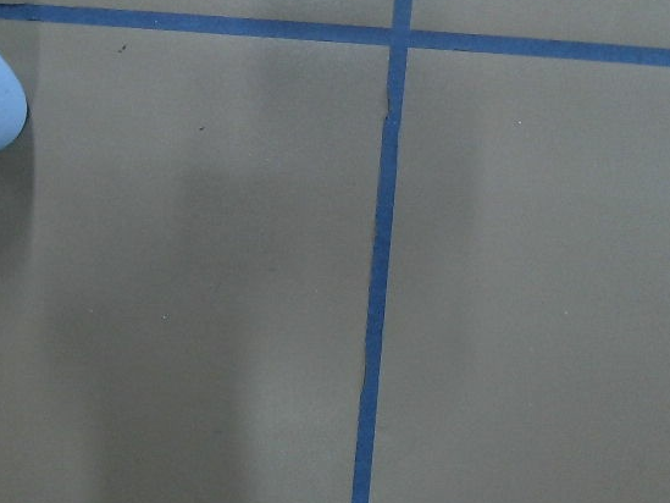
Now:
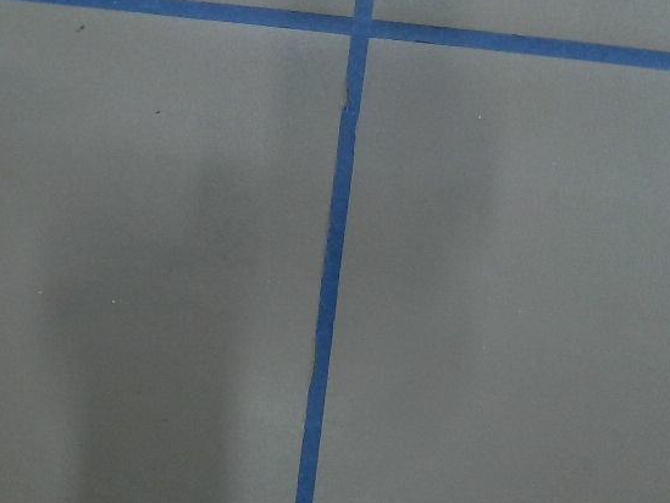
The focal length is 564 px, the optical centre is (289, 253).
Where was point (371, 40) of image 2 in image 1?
[410, 50]
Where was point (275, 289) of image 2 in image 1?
[323, 299]
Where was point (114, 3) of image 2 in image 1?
[154, 22]
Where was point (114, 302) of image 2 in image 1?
[164, 317]
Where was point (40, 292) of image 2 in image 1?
[91, 310]
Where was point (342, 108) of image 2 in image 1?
[383, 118]
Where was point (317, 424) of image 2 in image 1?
[370, 431]
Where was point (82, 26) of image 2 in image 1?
[124, 46]
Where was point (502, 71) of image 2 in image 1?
[540, 76]
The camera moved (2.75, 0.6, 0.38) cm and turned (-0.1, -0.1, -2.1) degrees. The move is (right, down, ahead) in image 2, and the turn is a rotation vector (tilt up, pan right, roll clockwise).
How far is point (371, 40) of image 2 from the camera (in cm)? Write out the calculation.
Same point in image 1: (410, 50)
Lens distortion: small
With the camera's turn undone = (410, 50) rotated by (0.1, 0.1, 2.1) degrees = (418, 53)
Disparity in x = 418 − 371 = 47 px
Pixels from centre = 418 − 289 = 129 px
Depth = (focal length × move right − pixels from centre × move ahead) ÷ disparity = (564 × 2.75 − 129 × 0.38) ÷ 47 = (1551 − 49.02) ÷ 47 = 1501.98 ÷ 47 = 32.0 cm
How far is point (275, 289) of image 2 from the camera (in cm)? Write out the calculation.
Same point in image 1: (323, 299)
Lens distortion: small
With the camera's turn undone = (323, 299) rotated by (0.1, 0.1, 2.1) degrees = (322, 299)
Disparity in x = 322 − 275 = 47 px
Pixels from centre = 322 − 289 = 33 px
Depth = (focal length × move right − pixels from centre × move ahead) ÷ disparity = (564 × 2.75 − 33 × 0.38) ÷ 47 = (1551 − 12.54) ÷ 47 = 1538.46 ÷ 47 = 32.7 cm
